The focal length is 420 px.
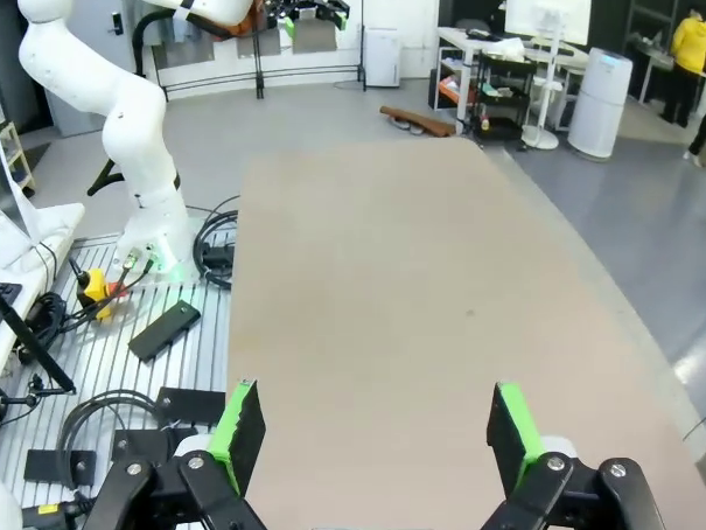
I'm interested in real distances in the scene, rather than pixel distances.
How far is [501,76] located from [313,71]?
197.9 centimetres

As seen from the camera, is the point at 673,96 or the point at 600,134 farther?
the point at 673,96

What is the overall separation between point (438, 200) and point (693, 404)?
1.589 m

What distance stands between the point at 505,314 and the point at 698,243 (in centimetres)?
259.5

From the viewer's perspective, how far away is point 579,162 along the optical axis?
2.878 meters

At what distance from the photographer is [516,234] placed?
756 mm

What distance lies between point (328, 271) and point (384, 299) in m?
0.106

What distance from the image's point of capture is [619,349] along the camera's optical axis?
547 mm

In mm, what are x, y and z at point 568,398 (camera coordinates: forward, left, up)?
(496, -288, -178)

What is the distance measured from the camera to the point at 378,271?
0.680 meters

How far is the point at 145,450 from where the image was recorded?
0.576 m

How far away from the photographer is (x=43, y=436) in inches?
22.74

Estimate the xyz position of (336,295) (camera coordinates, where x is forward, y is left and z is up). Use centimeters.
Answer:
(64.3, 2.5, -4.7)

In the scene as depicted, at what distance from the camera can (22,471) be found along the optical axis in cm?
51.9

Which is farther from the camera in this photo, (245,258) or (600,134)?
(600,134)

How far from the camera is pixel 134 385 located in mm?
681
